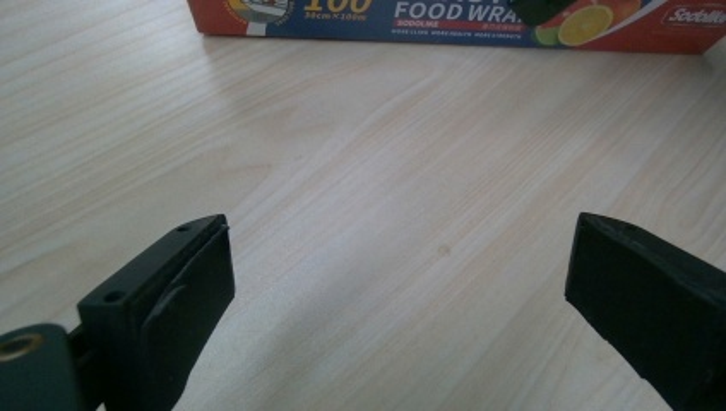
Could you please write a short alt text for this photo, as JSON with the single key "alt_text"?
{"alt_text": "Two black gripper fingers in front of a red and blue food wrap box on a pale wood-grain surface."}
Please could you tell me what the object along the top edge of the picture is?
A box of food wrap
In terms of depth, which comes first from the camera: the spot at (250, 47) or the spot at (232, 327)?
I'd say the spot at (232, 327).
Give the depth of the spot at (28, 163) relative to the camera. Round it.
17 centimetres.
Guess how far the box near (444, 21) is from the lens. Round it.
About 22 centimetres from the camera.
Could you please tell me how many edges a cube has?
Twelve edges
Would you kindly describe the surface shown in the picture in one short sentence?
It is a pale surface with a wood-grain pattern.
